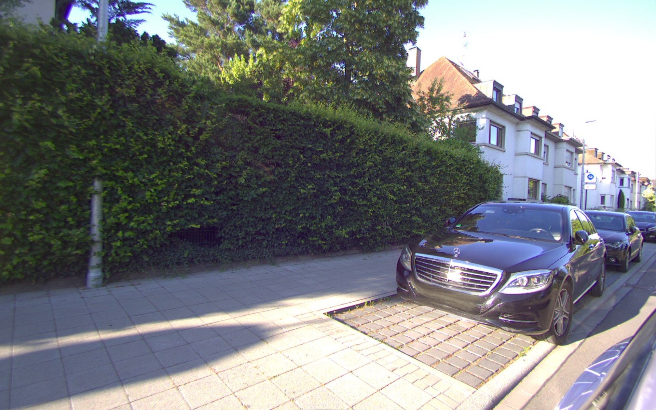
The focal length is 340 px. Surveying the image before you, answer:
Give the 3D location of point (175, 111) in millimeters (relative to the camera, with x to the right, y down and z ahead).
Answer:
(-2175, -1265, 4969)

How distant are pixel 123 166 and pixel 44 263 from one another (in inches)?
58.1

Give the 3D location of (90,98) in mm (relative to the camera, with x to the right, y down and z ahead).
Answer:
(-2961, -1249, 4310)

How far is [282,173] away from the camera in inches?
247

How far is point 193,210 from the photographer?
5.31m

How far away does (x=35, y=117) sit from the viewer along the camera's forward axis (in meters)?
3.95

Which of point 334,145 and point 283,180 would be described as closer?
point 283,180

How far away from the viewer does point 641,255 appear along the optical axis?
9785 mm

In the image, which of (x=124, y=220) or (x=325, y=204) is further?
(x=325, y=204)

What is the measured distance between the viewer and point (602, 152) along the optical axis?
4726 centimetres

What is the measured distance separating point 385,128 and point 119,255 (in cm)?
580

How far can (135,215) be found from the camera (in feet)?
15.4

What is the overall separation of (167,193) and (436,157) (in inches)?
296

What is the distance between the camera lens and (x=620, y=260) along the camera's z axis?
8011 millimetres

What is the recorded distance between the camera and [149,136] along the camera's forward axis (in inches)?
189

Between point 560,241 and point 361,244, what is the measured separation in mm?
4418

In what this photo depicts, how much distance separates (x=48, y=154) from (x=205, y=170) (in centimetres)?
194

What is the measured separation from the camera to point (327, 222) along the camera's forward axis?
710 cm

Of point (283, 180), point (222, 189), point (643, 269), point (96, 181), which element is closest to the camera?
point (96, 181)

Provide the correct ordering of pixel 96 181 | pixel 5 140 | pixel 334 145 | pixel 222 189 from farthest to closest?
1. pixel 334 145
2. pixel 222 189
3. pixel 96 181
4. pixel 5 140

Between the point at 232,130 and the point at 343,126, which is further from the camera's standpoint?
the point at 343,126

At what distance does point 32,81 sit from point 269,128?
3.22 meters

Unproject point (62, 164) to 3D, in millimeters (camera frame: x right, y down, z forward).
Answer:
(-3225, -437, 4190)
